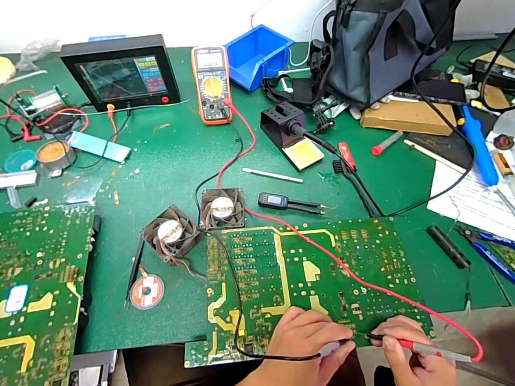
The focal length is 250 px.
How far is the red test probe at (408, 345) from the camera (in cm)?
32.2
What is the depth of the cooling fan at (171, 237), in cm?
46.0
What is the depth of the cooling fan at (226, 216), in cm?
48.4
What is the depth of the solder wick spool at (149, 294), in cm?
42.3
